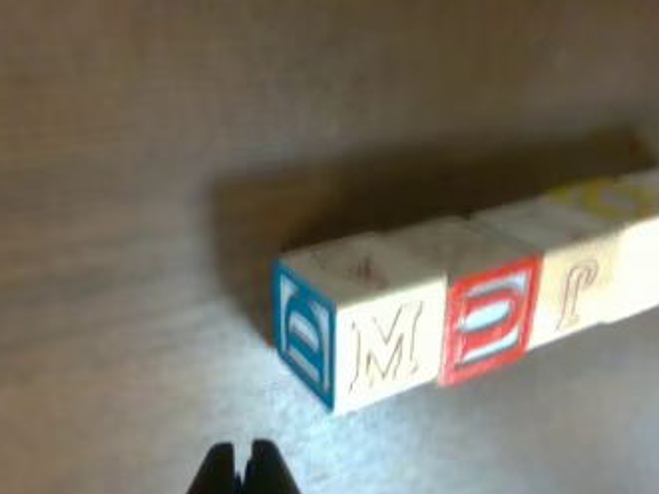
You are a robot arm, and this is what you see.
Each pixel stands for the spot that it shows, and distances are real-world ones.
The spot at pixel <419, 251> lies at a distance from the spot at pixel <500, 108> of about 0.05 metres.
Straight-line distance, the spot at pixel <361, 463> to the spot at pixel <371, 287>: 0.09 metres.
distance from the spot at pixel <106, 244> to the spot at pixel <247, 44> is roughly 0.05 metres
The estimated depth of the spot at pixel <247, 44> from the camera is 0.14 metres.
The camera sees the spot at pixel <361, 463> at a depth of 0.21 metres.
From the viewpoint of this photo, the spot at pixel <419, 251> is 0.17 metres away.
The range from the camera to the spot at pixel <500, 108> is 0.19 metres.
